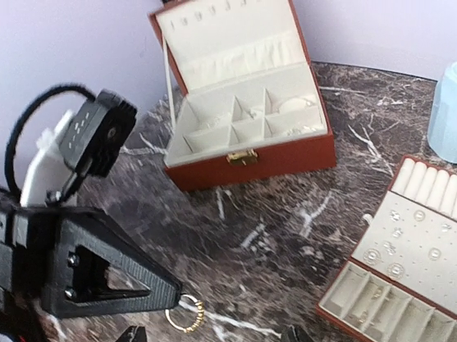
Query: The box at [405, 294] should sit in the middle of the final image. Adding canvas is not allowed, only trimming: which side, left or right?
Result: left
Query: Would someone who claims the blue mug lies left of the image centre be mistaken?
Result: yes
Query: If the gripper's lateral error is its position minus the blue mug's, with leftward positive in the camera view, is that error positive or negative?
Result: positive
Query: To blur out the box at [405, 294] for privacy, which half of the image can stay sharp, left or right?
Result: left
